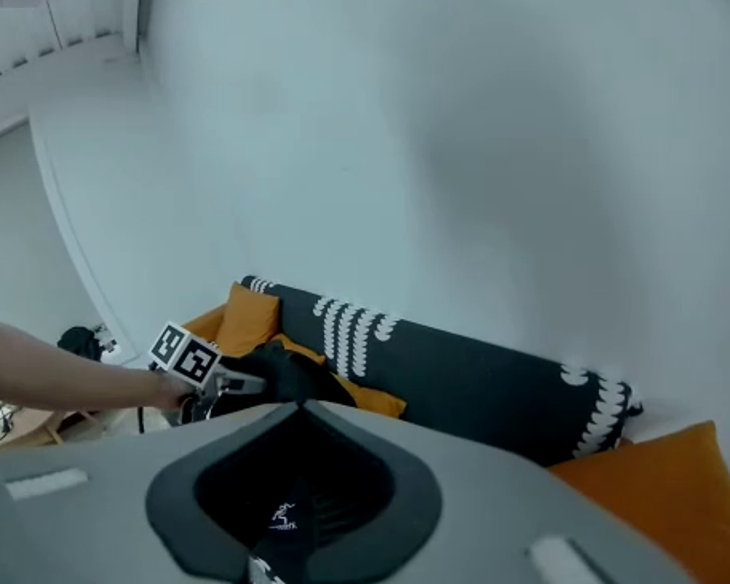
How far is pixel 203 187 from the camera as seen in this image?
1087mm

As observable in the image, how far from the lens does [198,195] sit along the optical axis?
119.4 centimetres

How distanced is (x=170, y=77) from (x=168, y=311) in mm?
1618

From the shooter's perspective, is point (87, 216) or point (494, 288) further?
point (87, 216)

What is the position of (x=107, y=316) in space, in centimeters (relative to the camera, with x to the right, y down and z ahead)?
(-178.8, 19.6, 110.0)

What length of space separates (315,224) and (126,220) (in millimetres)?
1565

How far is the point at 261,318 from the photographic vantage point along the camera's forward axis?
35.31 inches

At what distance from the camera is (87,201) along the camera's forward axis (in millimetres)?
877

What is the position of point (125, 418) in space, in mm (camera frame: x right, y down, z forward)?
(-1607, 938, 1049)

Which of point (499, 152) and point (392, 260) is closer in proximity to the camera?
point (499, 152)

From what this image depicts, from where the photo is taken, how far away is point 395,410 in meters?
0.538

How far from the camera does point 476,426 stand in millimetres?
445

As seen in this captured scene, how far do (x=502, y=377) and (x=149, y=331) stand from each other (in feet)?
6.727

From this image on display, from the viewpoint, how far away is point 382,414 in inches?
21.12

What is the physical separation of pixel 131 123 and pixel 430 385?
2.264 meters

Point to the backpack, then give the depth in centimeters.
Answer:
(285, 372), 36.4 centimeters

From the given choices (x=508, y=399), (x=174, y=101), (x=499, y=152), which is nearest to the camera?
(x=499, y=152)

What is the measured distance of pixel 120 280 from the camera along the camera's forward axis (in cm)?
113.8
